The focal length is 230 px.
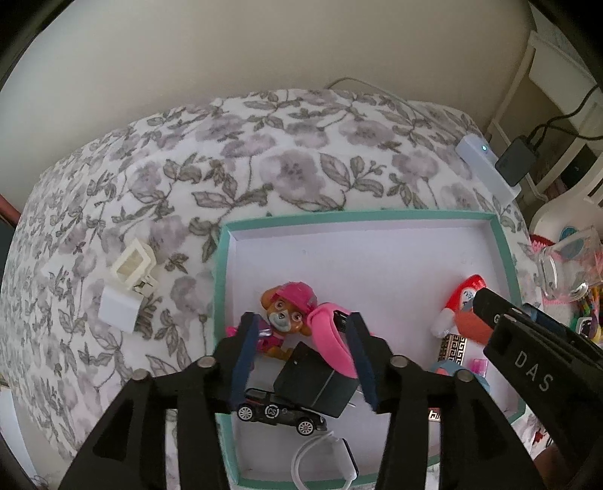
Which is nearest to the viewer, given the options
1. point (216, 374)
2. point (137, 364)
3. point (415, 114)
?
point (216, 374)

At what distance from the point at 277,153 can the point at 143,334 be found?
25.5 centimetres

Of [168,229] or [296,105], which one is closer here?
[168,229]

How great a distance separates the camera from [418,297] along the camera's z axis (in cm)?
19.1

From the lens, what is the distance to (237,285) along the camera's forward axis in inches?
7.95

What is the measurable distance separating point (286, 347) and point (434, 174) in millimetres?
261

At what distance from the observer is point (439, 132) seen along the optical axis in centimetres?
27.8

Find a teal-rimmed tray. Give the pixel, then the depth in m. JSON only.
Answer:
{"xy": [222, 287], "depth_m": 0.184}

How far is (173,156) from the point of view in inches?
10.70

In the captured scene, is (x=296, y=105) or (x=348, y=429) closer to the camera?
(x=348, y=429)

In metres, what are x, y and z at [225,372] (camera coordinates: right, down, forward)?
(-0.027, 0.041, 0.073)

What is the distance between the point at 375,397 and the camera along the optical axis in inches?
2.58

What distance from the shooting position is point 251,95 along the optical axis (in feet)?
1.039

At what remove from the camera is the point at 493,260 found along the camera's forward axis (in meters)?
0.197

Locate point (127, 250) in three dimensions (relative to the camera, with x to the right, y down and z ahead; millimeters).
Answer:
(-180, -9, 192)

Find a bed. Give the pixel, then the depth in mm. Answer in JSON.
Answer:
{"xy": [286, 177], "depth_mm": 244}

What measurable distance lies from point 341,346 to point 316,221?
0.109 metres

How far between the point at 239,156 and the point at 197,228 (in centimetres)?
10.8

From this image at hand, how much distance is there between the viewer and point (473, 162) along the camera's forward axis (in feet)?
0.795
